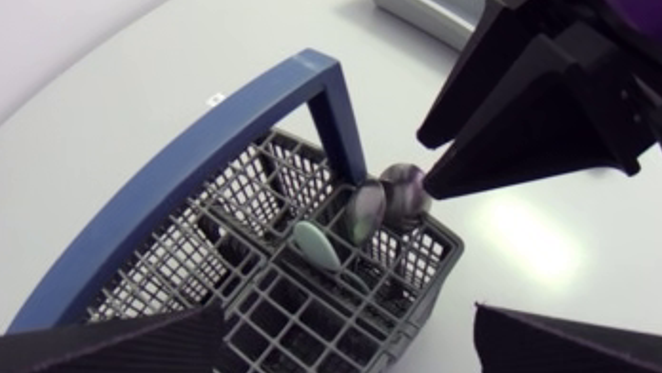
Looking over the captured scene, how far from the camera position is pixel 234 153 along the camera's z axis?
13.4 centimetres

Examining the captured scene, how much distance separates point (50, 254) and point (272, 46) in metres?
0.337

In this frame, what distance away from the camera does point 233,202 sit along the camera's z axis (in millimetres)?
242

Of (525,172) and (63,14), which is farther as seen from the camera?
(63,14)

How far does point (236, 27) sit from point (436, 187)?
1.449ft

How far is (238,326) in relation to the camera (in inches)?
7.54

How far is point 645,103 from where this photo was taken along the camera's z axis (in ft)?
0.332

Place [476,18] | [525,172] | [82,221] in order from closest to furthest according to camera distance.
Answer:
[525,172], [82,221], [476,18]

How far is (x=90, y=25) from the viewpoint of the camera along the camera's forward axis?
53.5 centimetres

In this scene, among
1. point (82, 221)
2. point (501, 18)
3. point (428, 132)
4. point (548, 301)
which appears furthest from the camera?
point (82, 221)

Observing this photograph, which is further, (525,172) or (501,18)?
(501,18)

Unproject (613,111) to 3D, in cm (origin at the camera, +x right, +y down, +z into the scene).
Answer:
(8.5, -2.4, 10.9)

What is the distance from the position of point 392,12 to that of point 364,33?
4.8 cm

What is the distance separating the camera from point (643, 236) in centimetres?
30.9

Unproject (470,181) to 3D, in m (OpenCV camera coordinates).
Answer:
(0.052, -0.002, 0.154)

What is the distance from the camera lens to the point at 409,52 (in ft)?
1.500

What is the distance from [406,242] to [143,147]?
0.326 m

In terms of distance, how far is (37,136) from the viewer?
466 millimetres

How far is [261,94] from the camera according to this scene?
0.143 m

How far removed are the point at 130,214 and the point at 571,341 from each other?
0.115 m

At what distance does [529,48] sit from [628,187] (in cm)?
30.1

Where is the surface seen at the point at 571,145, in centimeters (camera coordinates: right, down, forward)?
(8.6, -1.5, 13.8)

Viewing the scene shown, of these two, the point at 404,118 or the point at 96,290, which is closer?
the point at 96,290
